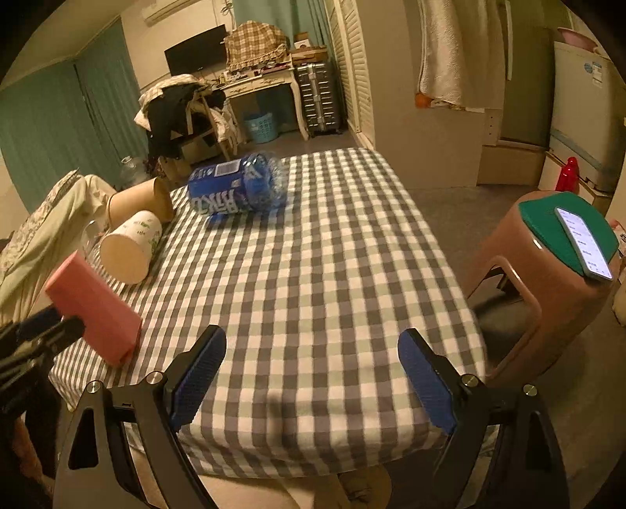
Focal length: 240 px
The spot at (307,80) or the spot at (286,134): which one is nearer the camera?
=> the spot at (307,80)
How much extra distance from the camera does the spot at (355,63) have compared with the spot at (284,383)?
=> 971 mm
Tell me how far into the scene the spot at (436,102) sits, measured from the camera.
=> 792 mm
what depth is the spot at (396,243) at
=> 198 mm
